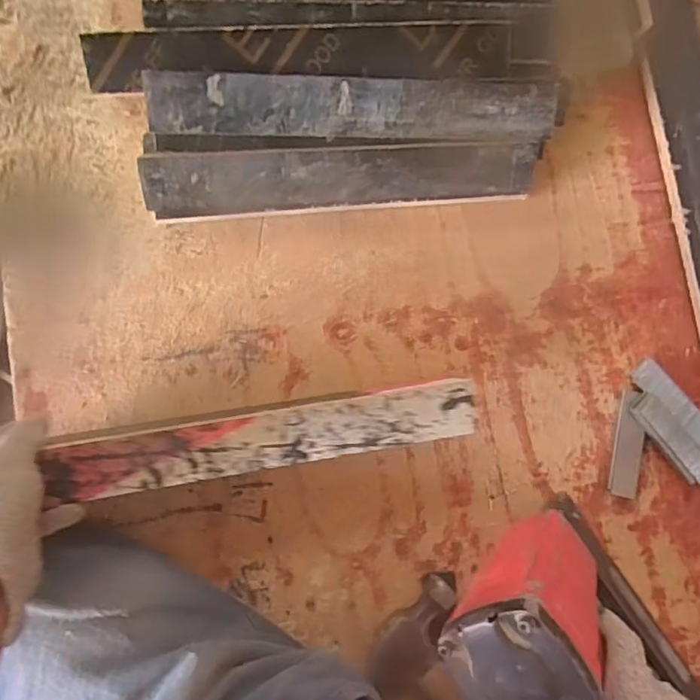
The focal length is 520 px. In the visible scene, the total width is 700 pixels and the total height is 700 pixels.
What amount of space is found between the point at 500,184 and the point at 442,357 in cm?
17.9

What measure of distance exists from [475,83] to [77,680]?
0.575 m

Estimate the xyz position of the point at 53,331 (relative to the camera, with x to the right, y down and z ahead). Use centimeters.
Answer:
(-27.7, -1.7, 49.0)

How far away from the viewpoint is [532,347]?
1.763ft

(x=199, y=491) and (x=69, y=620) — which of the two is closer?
(x=69, y=620)

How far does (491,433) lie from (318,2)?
1.403 ft

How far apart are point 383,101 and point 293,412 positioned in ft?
0.938

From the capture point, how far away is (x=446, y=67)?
1.556ft

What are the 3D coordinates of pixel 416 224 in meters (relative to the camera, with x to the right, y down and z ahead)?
(0.068, -0.128, 0.533)

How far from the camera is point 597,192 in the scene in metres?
0.562

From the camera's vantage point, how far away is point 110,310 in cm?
49.5

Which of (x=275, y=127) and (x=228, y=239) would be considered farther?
(x=228, y=239)

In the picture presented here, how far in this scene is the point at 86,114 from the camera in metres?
0.508

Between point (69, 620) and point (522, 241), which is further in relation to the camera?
point (522, 241)

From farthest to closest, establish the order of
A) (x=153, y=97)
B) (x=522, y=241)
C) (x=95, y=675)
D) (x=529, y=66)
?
(x=522, y=241) > (x=529, y=66) > (x=153, y=97) > (x=95, y=675)

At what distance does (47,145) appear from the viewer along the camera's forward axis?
501mm

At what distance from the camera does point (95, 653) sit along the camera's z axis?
1.237 ft

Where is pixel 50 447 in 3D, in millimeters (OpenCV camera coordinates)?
(-232, 76, 406)

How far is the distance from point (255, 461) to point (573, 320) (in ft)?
1.154

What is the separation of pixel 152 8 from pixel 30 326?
0.299m

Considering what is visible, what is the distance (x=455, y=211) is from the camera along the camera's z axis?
0.538 m

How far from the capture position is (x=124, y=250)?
0.502m

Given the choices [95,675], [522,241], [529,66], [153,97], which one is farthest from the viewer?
[522,241]
